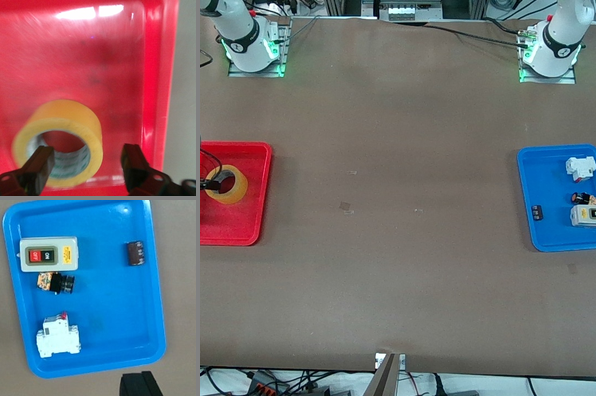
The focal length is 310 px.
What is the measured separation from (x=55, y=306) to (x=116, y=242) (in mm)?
171

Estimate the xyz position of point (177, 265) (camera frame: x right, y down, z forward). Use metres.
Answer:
(0.150, -0.063, 0.601)

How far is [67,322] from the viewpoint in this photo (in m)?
0.576

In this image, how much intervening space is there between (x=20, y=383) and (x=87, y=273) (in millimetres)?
264

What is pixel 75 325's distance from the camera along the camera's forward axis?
2.005 ft

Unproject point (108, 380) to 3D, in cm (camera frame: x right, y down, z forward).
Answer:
(2.0, 16.7, 64.7)

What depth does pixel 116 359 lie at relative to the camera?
24.19 inches

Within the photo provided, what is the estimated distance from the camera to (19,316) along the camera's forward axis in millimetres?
569

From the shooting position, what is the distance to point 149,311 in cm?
60.8

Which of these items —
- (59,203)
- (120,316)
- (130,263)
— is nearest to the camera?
(59,203)

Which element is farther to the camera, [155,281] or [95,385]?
[95,385]

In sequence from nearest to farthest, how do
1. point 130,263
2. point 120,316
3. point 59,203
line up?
point 59,203 → point 130,263 → point 120,316

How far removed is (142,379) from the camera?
198 millimetres

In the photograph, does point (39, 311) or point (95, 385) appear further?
point (95, 385)

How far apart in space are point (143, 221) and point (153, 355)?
9.91 inches

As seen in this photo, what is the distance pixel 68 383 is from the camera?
2.105 ft

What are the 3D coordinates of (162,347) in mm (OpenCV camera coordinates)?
(120, 93, 606)

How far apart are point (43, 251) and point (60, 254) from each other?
0.030 m

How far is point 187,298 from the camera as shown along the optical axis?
24.34 inches

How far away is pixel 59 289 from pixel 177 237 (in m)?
0.242

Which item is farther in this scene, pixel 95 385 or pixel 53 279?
pixel 95 385

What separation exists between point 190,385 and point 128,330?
0.176 metres

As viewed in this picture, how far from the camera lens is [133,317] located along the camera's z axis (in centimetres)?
61.8
